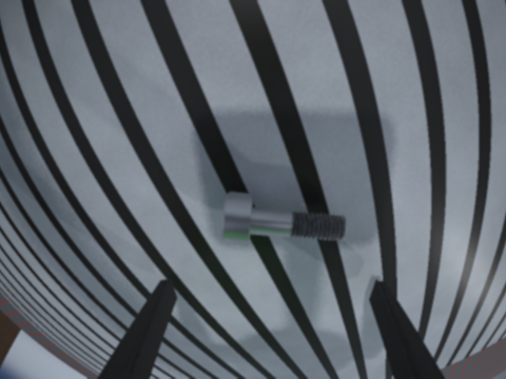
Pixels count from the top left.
Where does the point at x=283, y=323 sit laterally compared with the fingertips? (in inches)
right: 0.2 inches

Work out how far the bolt is from the camera's viewpoint. (in inches)
2.8 inches

I'm trying to aim at the bolt — tell me the sideways and up/down shift. (in inches)
right: 0.0 inches, then up: 1.5 inches

How much farther forward along the gripper's pointing direction is the point at x=283, y=323 than the fingertips? (in inches)
0.3 inches

Please give the horizontal and the vertical move that line up the jaws with the point at x=300, y=304. (in inches)
right: 0.5 inches, then down: 0.6 inches

